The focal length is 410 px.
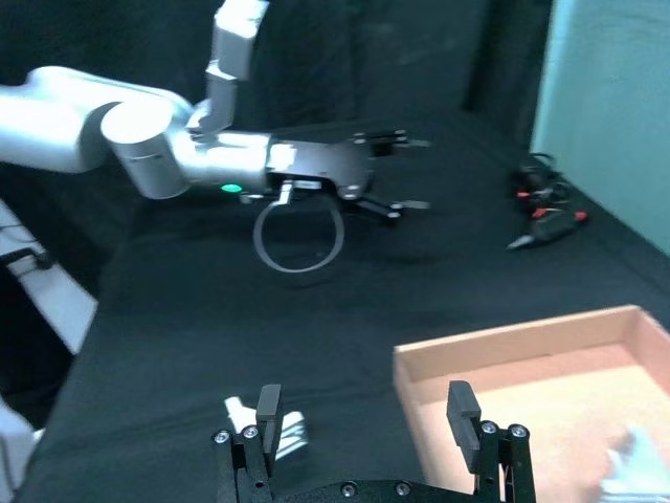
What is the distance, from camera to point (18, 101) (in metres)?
0.37

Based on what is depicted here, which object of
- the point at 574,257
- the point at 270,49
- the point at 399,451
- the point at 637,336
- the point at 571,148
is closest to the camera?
the point at 399,451

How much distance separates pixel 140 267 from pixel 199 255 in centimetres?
6.5

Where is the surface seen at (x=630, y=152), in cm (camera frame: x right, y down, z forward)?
(57.1, -19.3, 78.6)

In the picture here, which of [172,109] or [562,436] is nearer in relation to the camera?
[562,436]

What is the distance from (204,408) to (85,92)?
308 mm

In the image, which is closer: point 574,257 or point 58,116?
point 58,116

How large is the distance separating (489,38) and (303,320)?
2.566ft

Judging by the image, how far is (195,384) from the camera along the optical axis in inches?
13.26

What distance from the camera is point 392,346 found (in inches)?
14.07

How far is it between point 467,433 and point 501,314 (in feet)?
0.88

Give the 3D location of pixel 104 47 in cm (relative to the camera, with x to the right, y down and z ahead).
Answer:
(-43.5, -38.7, 77.2)

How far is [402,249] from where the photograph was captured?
0.46 m

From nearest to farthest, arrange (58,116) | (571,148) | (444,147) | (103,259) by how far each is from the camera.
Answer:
(58,116), (444,147), (571,148), (103,259)

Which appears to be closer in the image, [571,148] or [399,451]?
[399,451]

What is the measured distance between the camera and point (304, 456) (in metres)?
0.28

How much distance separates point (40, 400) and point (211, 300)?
2.872ft

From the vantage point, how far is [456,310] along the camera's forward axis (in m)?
0.39

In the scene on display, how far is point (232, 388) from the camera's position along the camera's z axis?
0.33 metres

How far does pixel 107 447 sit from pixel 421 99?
33.30 inches

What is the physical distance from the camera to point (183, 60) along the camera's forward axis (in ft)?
2.67

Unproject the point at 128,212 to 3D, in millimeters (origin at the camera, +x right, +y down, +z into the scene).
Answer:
(-520, -102, 1035)

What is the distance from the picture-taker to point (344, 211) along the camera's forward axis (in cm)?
37.3
